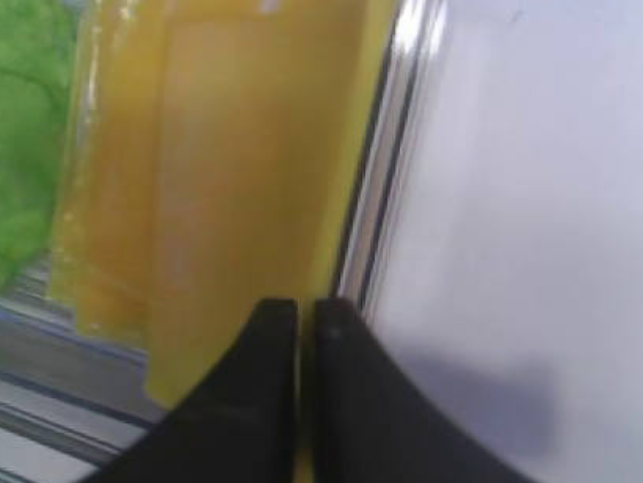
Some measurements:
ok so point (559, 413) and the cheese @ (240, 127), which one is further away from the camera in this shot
The more distant is point (559, 413).
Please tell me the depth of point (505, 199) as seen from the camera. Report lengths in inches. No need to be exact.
Estimated at 8 in.
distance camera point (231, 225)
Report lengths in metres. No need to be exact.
0.16 m.
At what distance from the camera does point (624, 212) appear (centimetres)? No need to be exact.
It's about 18 cm away.
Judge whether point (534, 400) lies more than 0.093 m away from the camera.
yes
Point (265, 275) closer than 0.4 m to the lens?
yes
